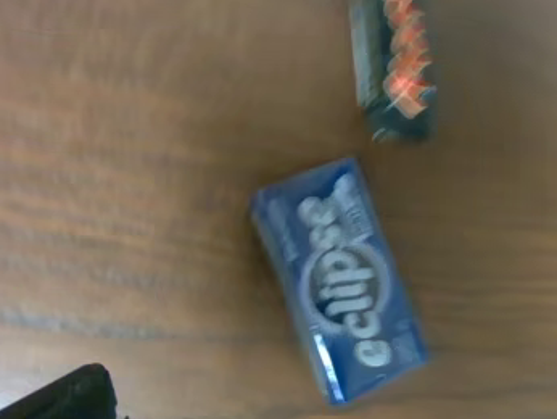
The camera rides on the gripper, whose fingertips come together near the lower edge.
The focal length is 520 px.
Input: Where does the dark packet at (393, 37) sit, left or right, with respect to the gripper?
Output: right
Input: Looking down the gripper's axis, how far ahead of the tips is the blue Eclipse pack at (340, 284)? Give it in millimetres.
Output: 79 millimetres
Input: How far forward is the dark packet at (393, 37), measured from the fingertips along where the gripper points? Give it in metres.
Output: 0.139 metres
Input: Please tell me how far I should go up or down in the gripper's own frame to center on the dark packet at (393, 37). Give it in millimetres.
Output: up: 49 millimetres
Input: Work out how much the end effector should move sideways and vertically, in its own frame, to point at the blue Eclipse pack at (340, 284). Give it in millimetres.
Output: left: 6 millimetres and down: 24 millimetres
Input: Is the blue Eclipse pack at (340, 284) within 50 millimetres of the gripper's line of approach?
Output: yes
